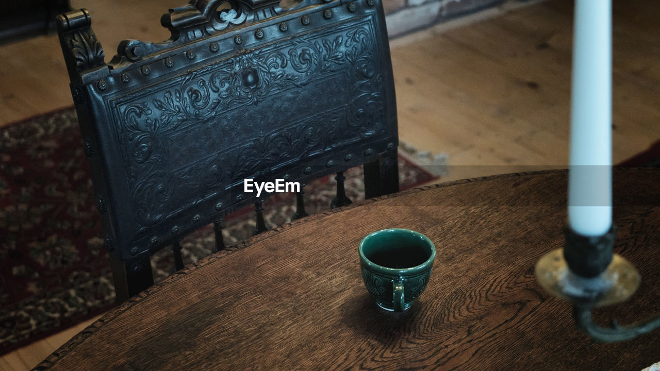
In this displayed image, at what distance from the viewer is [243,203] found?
1083 mm

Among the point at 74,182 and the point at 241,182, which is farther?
the point at 74,182

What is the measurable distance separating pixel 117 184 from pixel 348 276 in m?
0.35

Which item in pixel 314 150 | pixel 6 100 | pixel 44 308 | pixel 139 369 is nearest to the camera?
pixel 139 369

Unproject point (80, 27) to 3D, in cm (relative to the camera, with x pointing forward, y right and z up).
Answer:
(87, -32, 20)

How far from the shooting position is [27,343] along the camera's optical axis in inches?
67.9

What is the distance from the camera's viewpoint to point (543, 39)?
11.2ft

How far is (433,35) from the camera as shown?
11.4 feet

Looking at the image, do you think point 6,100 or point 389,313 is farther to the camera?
point 6,100

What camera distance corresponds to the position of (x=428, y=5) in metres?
3.47

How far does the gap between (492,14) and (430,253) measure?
321 centimetres

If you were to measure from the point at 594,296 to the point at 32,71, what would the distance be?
3.45 metres

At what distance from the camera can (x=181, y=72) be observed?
3.13 ft

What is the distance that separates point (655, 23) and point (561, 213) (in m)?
3.14

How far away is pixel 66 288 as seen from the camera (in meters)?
1.90

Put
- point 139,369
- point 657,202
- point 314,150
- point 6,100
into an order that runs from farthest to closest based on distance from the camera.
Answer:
point 6,100 → point 314,150 → point 657,202 → point 139,369

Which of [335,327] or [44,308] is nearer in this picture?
[335,327]

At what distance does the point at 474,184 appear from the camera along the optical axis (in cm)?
100

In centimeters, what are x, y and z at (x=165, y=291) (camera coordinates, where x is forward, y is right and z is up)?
(82, -20, -13)

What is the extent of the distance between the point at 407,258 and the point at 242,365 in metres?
0.22

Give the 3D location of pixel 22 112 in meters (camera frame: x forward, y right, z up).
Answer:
(2.90, -1.32, 0.31)

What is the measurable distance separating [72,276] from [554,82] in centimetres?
212

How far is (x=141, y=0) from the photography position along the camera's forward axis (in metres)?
4.31
